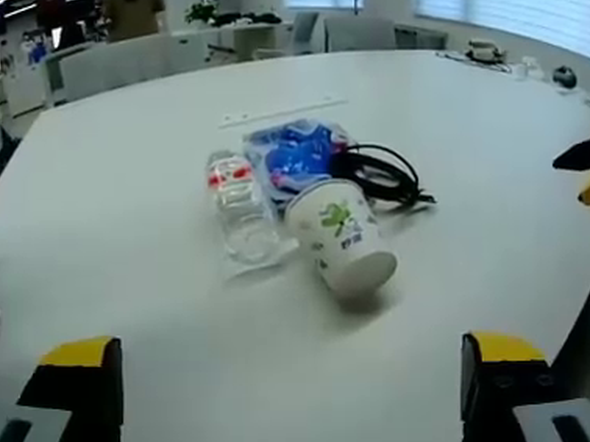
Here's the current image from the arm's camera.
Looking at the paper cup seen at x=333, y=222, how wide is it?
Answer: 56 mm.
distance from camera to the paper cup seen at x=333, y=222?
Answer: 245 mm.
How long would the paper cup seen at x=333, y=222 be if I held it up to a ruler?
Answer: 96 mm.
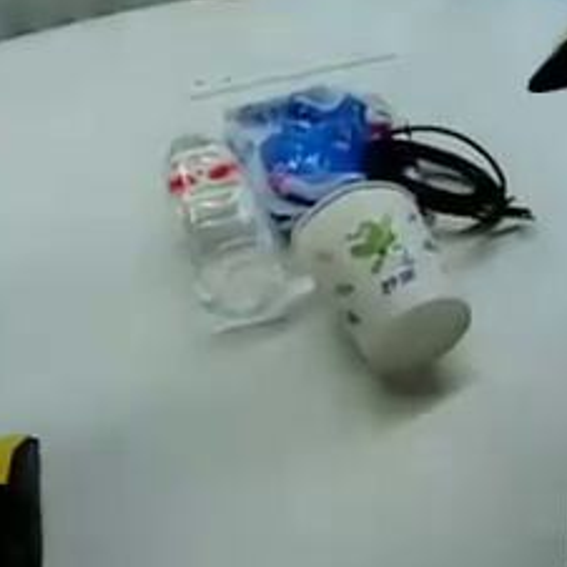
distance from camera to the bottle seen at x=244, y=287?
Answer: 309 mm.
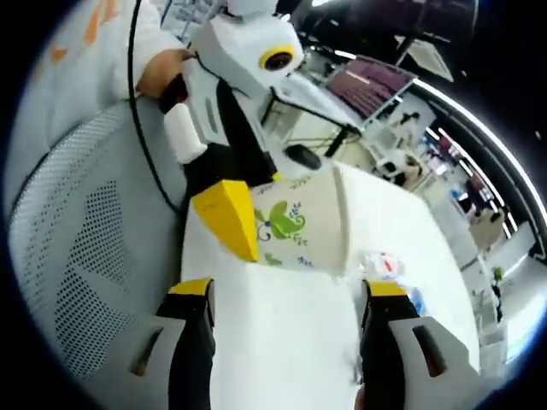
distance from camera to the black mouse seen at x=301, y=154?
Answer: 447 mm.
